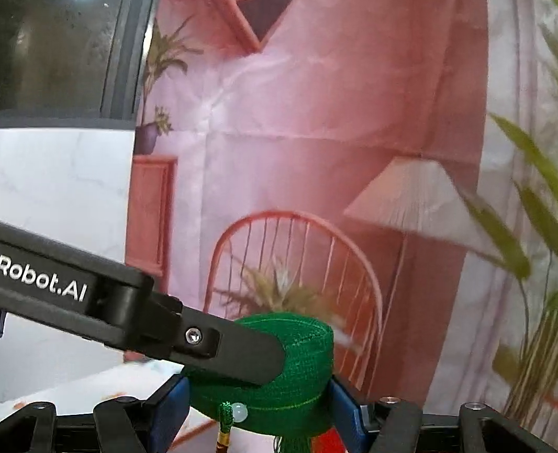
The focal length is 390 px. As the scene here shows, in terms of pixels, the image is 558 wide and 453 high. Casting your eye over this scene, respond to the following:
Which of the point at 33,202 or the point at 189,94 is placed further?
the point at 33,202

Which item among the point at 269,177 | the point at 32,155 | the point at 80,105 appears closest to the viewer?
the point at 269,177

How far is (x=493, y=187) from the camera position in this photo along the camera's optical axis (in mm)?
575

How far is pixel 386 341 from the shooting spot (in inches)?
26.91

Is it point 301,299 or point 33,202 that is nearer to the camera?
point 301,299

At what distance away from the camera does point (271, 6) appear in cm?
80.3

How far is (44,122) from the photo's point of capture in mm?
1157

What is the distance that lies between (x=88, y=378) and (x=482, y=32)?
960 millimetres

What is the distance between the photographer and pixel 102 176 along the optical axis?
1.222m

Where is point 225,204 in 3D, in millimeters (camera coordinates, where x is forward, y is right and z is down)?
(884, -120, -50)

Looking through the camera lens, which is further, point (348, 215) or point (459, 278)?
point (348, 215)

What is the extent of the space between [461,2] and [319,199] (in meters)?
0.484

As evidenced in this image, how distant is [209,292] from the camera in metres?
0.921

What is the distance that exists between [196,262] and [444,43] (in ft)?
2.410

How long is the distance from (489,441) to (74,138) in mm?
1367

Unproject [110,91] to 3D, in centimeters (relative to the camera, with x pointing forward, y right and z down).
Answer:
(134.5, -63.1, -54.2)

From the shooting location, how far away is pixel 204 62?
915 mm

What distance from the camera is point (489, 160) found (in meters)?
0.577

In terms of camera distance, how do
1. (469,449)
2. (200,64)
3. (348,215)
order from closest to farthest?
(469,449)
(348,215)
(200,64)

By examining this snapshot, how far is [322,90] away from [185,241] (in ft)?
1.615

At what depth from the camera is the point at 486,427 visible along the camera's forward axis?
0.072m

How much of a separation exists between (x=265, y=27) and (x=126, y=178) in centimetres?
72.0

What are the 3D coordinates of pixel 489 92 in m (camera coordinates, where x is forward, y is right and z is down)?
(0.569, 0.353, -0.239)
